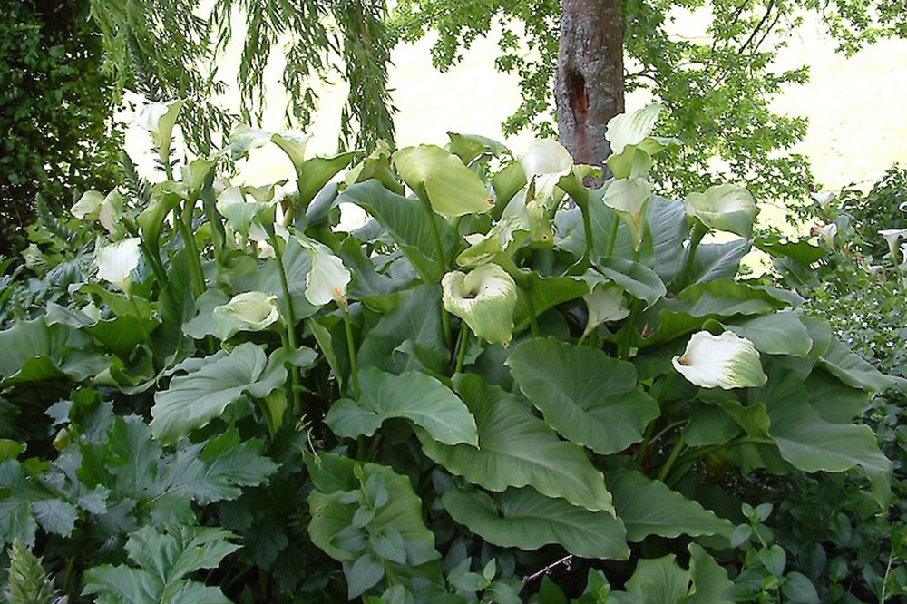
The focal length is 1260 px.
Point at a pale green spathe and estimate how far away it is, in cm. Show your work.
Location: (442, 180)
Endpoints: (395, 152), (488, 209)
Span in the image = sqrt((488 - 395)^2 + (209 - 152)^2) = 109 px
Real span: about 20.6 cm
Distance from the camera = focal length * real span / span in the image = 1260 * 20.6 / 109 = 238.1 cm
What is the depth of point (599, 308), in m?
2.41
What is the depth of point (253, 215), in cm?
238.0
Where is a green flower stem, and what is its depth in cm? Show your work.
Location: (289, 326)
Endpoints: (273, 233), (298, 413)
Span in the image = sqrt((298 - 273)^2 + (413 - 233)^2) = 182 px
Real span: about 35.5 cm
Distance from the camera = focal length * real span / span in the image = 1260 * 35.5 / 182 = 245.8 cm
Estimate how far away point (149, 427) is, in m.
2.25
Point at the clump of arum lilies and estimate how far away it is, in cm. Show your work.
Location: (470, 349)
Endpoints: (82, 292), (895, 381)
Span in the image = sqrt((895 - 82)^2 + (381 - 292)^2) = 818 px
Real span: about 158.5 cm
Distance from the camera = focal length * real span / span in the image = 1260 * 158.5 / 818 = 244.1 cm
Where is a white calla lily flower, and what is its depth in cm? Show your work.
Location: (720, 362)
Endpoints: (675, 356), (764, 372)
Span in the image = sqrt((764 - 675)^2 + (372 - 356)^2) = 90 px
Real span: about 15.7 cm
Distance from the camera = focal length * real span / span in the image = 1260 * 15.7 / 90 = 219.8 cm
